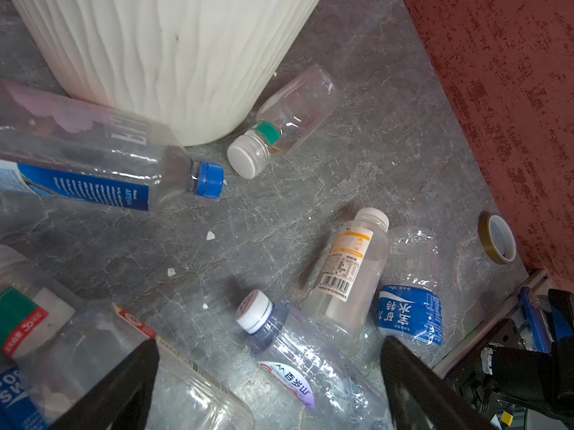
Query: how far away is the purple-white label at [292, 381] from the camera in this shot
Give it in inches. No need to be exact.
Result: 8 inches
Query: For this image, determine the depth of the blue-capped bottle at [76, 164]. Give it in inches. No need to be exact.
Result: 6 inches
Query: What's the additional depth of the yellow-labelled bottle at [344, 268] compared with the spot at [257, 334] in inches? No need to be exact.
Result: 2 inches
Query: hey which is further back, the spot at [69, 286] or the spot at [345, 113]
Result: The spot at [345, 113]
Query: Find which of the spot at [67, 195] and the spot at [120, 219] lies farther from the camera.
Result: The spot at [120, 219]
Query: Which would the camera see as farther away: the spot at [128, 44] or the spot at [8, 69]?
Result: The spot at [8, 69]
